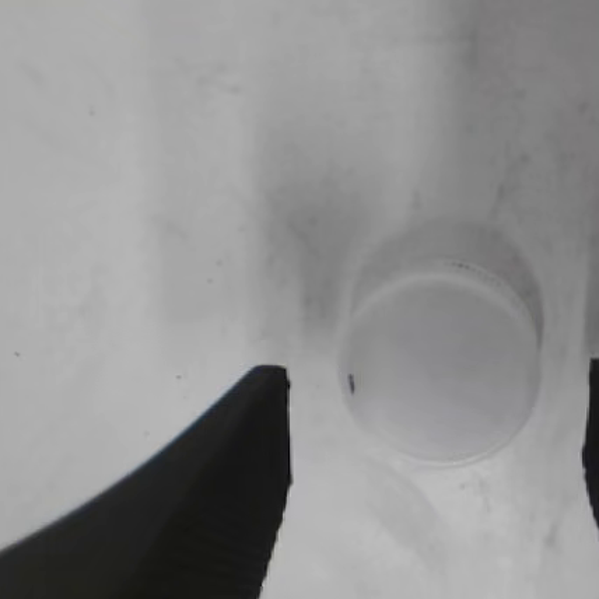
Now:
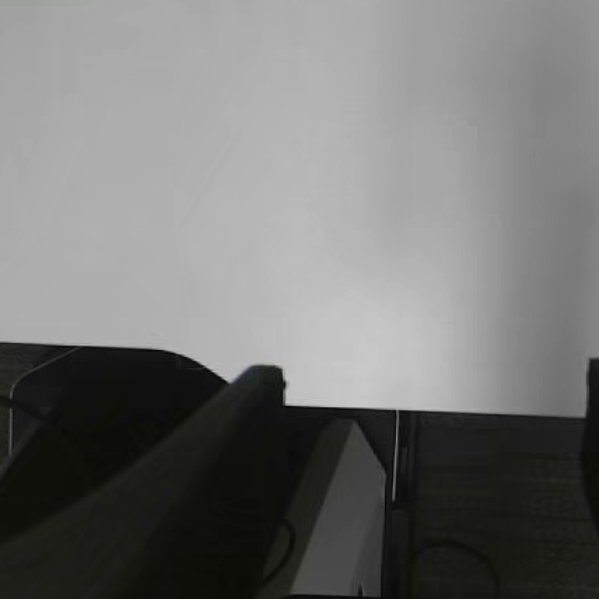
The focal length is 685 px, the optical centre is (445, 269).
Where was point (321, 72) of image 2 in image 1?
out of view
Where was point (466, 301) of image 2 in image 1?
out of view
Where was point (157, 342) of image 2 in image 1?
out of view
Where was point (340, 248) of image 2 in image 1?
out of view
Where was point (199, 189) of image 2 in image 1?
out of view
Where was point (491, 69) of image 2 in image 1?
out of view
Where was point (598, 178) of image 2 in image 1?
out of view
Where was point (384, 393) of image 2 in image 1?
out of view
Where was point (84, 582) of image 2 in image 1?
on the gripper
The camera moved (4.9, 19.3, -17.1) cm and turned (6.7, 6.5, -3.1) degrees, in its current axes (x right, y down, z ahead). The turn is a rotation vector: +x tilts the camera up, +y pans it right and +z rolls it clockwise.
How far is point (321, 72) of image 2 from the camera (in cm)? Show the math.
Match in image 1: out of view, so can't triangulate
Depth by eye ≈ 31.5 cm
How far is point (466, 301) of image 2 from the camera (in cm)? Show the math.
Match in image 1: out of view, so can't triangulate
Depth by eye ≈ 32.6 cm
